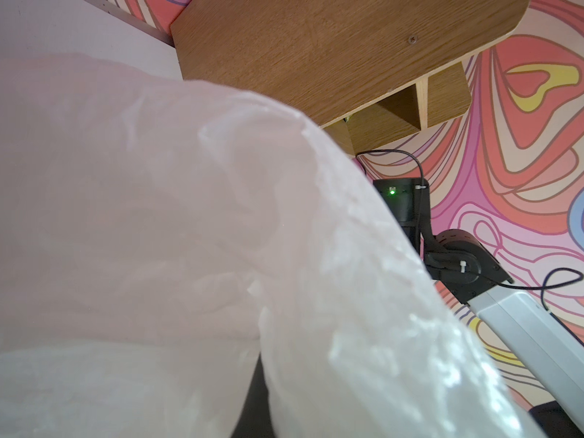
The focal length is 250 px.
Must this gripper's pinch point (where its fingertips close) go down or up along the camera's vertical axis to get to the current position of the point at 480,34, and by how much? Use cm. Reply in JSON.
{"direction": "up", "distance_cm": 20.6}

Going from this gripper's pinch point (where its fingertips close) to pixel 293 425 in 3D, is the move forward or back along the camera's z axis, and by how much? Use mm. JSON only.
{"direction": "back", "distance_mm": 36}

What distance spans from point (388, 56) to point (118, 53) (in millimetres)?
347

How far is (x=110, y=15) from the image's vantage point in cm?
31.8

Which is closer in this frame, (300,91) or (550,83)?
(300,91)

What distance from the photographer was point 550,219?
0.536 m

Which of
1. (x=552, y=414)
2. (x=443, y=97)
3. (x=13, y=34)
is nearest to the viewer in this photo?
(x=13, y=34)

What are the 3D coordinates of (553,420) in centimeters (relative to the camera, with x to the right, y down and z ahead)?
(33.0, 23.9, 33.9)

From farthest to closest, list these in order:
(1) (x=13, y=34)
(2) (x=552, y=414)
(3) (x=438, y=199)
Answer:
(3) (x=438, y=199) → (2) (x=552, y=414) → (1) (x=13, y=34)

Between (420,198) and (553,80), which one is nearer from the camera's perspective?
(420,198)

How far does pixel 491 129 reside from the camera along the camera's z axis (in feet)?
1.856

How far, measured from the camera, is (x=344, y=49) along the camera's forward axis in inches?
11.13

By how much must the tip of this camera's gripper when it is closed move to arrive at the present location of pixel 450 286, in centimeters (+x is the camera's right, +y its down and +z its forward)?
(20.3, 2.8, 22.6)

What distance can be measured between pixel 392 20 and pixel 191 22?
31.5 centimetres

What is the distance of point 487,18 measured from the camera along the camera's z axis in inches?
8.96

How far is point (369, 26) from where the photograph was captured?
26.9 centimetres

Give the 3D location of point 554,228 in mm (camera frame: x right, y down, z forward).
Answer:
(527, 17, 535)

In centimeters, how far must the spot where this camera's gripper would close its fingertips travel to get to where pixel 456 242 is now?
31.0

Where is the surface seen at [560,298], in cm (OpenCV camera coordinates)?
(54.3, 15.1, 54.3)

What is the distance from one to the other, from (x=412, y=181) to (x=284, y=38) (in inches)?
9.50

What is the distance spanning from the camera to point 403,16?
10.00 inches

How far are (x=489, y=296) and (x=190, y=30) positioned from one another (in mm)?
555

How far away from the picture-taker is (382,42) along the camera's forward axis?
265mm

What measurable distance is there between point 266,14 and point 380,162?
1.509 ft

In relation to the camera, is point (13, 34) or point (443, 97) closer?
point (13, 34)

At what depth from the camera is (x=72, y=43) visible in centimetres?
26.7

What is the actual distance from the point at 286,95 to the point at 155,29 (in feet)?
0.914
